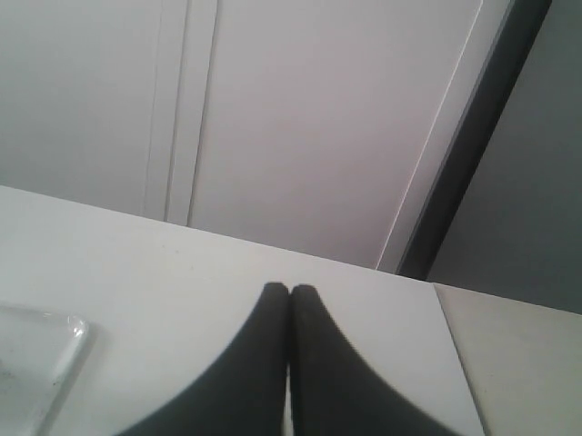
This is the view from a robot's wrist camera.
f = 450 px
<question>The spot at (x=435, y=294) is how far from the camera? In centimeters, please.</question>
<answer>73.0 cm</answer>
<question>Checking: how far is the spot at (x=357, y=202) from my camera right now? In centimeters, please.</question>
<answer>117.8 cm</answer>
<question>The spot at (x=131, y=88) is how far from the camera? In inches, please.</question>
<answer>43.8 in</answer>
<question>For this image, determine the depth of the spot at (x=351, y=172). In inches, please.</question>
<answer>45.0 in</answer>
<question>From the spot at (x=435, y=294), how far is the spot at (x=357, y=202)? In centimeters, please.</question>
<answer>47.5 cm</answer>
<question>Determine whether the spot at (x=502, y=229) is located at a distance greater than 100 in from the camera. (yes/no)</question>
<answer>no</answer>
